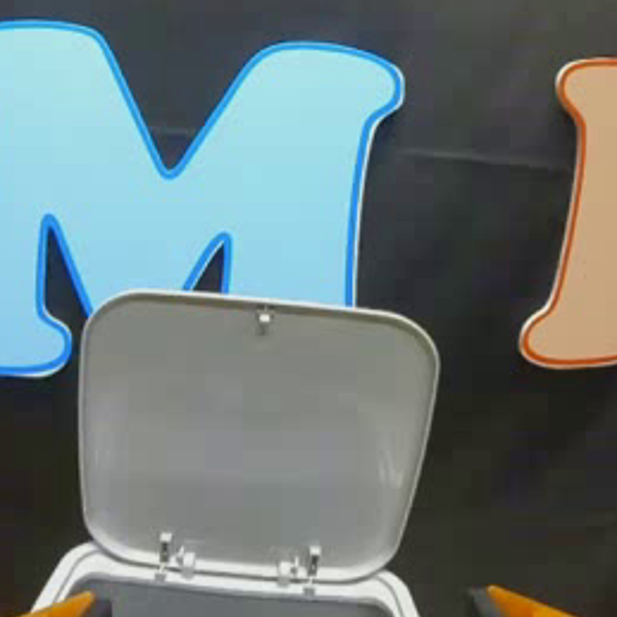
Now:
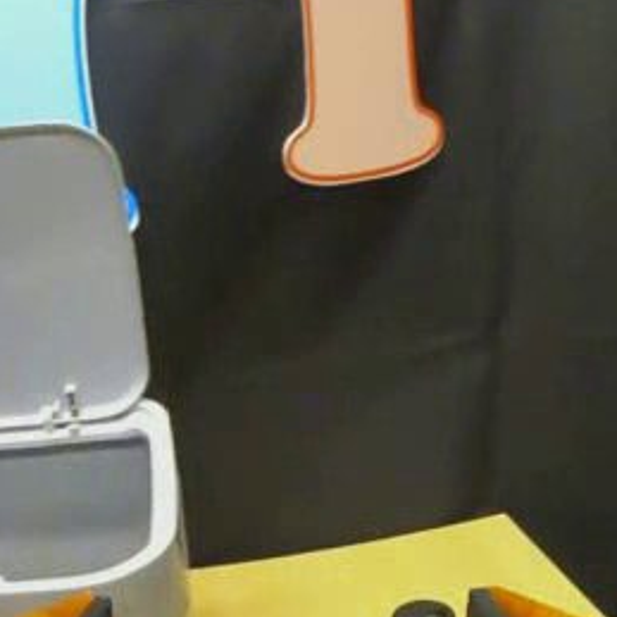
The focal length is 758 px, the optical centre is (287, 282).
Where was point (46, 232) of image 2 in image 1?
[344, 410]
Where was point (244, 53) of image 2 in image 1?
[508, 224]
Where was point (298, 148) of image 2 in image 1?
[536, 330]
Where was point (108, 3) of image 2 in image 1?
[392, 151]
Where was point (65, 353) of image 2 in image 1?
[320, 519]
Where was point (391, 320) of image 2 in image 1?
[572, 491]
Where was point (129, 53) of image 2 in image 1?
[402, 205]
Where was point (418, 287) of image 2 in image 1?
[604, 464]
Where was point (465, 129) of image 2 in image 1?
out of view
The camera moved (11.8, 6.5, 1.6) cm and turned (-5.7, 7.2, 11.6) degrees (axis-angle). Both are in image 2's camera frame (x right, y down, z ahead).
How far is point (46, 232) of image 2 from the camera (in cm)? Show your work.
Same point in image 1: (344, 410)
Lens distortion: too large to triangulate
Depth ≈ 38.4 cm
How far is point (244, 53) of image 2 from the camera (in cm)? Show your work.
Same point in image 1: (508, 224)
Lens distortion: too large to triangulate
Depth ≈ 56.9 cm
